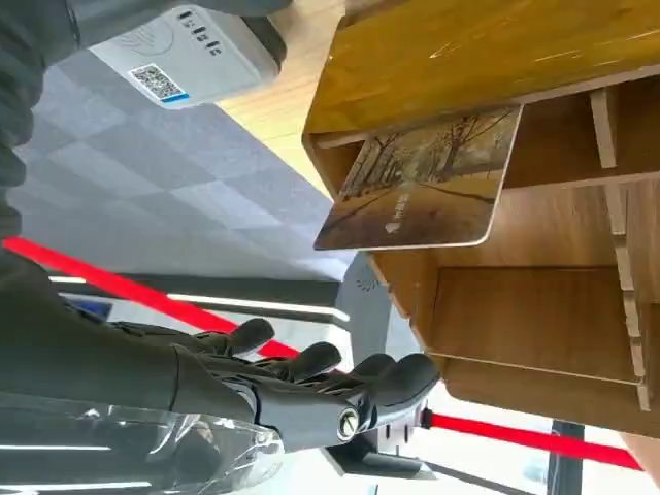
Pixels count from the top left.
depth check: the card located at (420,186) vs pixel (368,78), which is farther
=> Probably pixel (368,78).
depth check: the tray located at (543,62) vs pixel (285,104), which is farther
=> Probably pixel (285,104).
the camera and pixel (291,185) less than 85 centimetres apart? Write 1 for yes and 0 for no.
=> 0
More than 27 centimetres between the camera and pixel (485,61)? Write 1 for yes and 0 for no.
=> 0
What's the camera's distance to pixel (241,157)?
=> Estimated at 198.4 centimetres.
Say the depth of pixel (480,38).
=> Its depth is about 14.3 centimetres.
